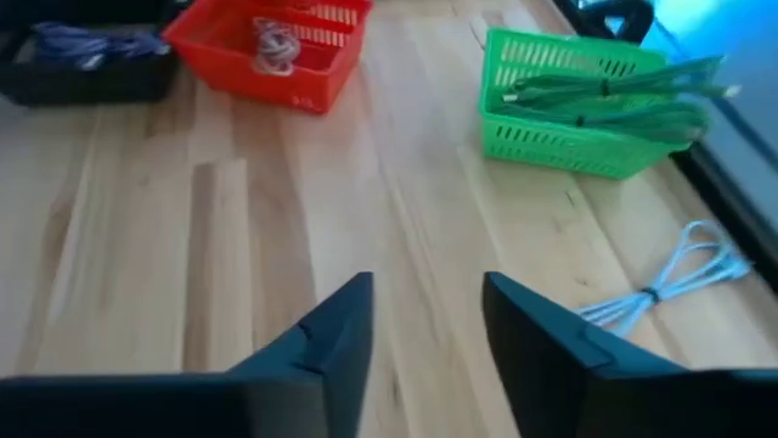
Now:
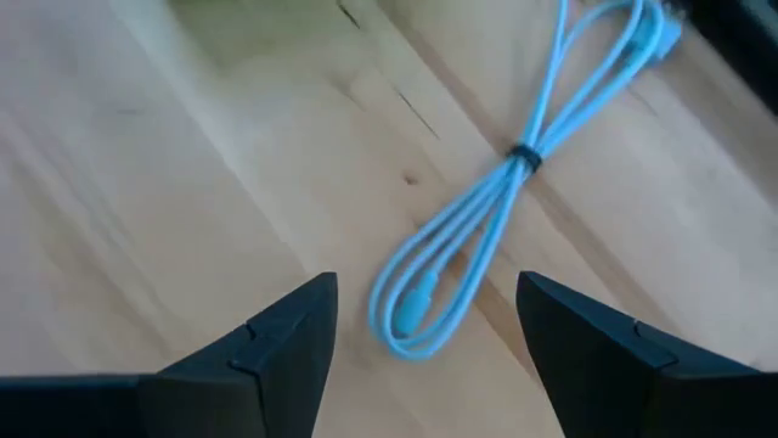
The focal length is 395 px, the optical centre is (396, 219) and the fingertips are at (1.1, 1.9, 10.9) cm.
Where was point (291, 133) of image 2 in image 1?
[526, 238]
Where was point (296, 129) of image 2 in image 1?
[529, 238]
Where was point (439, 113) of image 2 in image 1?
[605, 258]
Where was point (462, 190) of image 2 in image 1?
[611, 298]
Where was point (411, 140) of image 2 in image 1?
[587, 264]
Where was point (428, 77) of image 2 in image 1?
[603, 240]
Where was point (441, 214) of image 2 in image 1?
[596, 305]
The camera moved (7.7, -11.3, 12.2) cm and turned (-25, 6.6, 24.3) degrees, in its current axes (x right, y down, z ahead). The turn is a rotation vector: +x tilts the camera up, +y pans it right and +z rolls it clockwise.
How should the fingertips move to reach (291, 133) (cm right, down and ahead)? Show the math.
Same point in image 1: (526, 238)
Lens distortion: small
With the camera's turn undone = (526, 238) rotated by (25, -6.6, -24.3) degrees = (447, 13)
Shift in x = 447 - 291 = 156 px
Pixels from centre = 447 - 396 = 51 px
Depth = (focal length * move right - pixels from centre * move ahead) / shift = (395 * 7.7 - 51 * 12.2) / 156 = (3041.5 - 622.2) / 156 = 2419.3 / 156 = 15.5 cm
Right of the camera = (x - centre x) * depth / focal length = (291 - 396) * 15.5 / 395 = -4.1 cm
Down from the camera = (y - centre y) * depth / focal length = (133 - 219) * 15.5 / 395 = -3.4 cm
Offset = (right, down, depth) - fingertips = (-4.1, -3.4, 15.5) - (1.1, 1.9, 10.9) = (-5.2, -5.3, 4.6) cm
Between the fingers? no
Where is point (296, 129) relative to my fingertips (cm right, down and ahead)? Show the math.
Same point in image 1: (529, 238)
Lens distortion: small
With the camera's turn undone = (529, 238) rotated by (25, -6.6, -24.3) degrees = (449, 11)
Shift in x = 449 - 296 = 153 px
Pixels from centre = 449 - 396 = 53 px
Depth = (focal length * move right - pixels from centre * move ahead) / shift = (395 * 7.7 - 53 * 12.2) / 153 = (3041.5 - 646.6) / 153 = 2394.9 / 153 = 15.7 cm
Right of the camera = (x - centre x) * depth / focal length = (296 - 396) * 15.7 / 395 = -4.0 cm
Down from the camera = (y - centre y) * depth / focal length = (129 - 219) * 15.7 / 395 = -3.6 cm
Offset = (right, down, depth) - fingertips = (-4.0, -3.6, 15.7) - (1.1, 1.9, 10.9) = (-5.1, -5.5, 4.8) cm
Between the fingers? no
